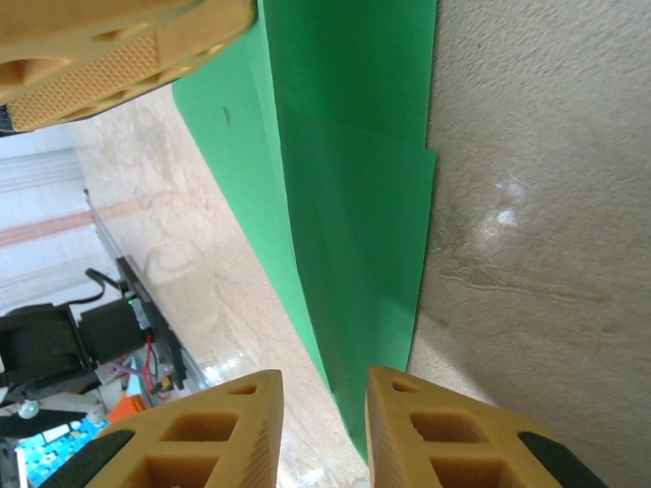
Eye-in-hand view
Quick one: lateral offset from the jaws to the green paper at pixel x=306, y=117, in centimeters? 0.5 centimetres left.
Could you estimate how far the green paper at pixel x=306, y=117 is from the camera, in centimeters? 10.5 centimetres.
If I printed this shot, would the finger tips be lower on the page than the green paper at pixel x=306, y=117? Yes.
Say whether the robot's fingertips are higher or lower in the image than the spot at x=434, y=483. Higher.
